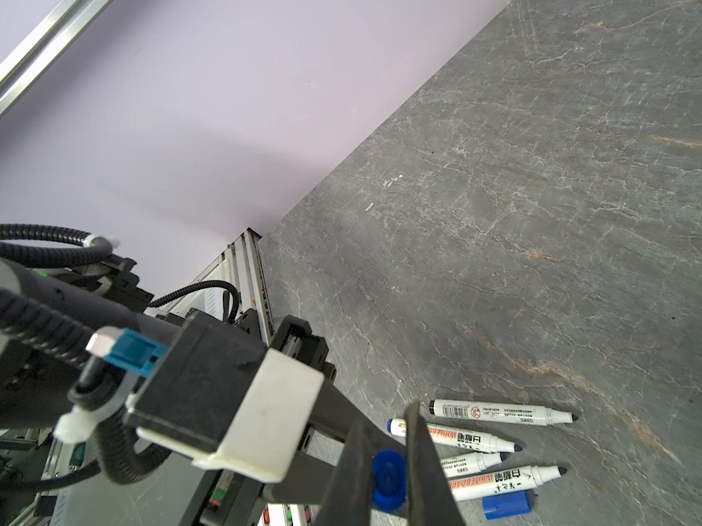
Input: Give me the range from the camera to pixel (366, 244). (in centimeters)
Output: 48.6cm.
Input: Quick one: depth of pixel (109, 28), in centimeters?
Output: 48.5cm.
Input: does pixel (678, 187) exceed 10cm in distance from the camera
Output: Yes.
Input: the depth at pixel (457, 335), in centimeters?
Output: 33.5cm.
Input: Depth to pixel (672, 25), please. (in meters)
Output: 0.343m.
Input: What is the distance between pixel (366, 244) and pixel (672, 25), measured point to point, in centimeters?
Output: 46.6cm.
